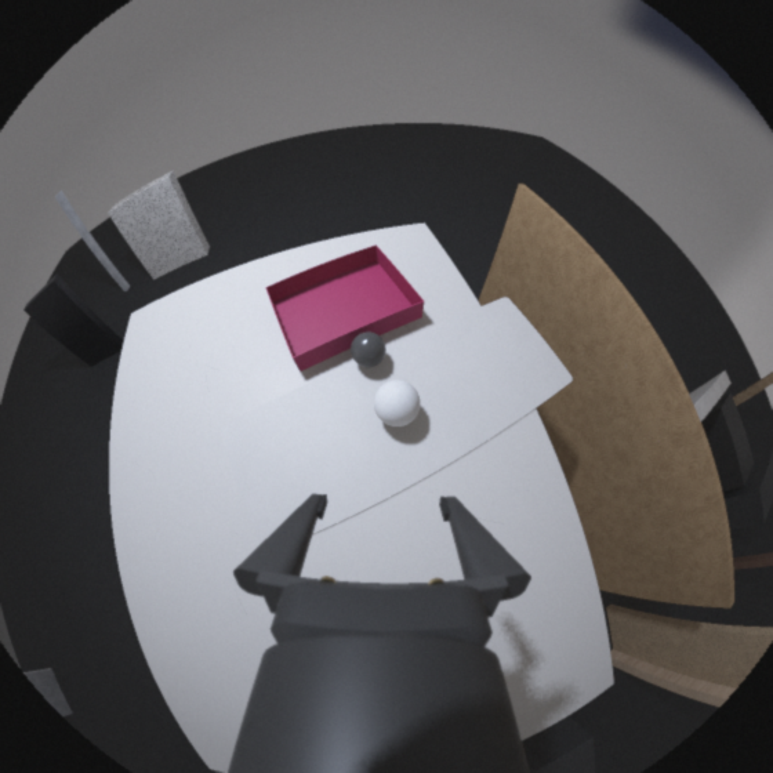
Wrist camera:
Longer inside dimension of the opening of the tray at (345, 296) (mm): 237 millimeters
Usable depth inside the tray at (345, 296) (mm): 45 millimeters
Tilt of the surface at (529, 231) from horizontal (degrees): 90°
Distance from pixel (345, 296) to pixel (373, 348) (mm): 176 millimeters
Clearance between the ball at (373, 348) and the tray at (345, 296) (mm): 7 millimeters
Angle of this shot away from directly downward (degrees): 25°
